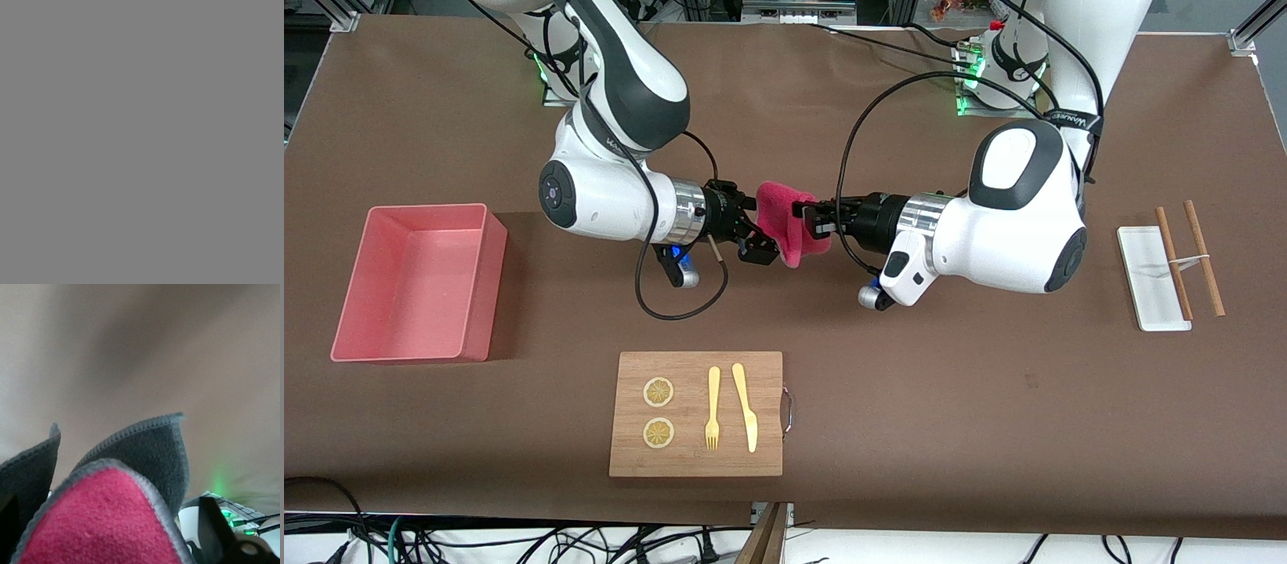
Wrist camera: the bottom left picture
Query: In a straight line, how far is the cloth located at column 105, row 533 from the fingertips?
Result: 1.7cm
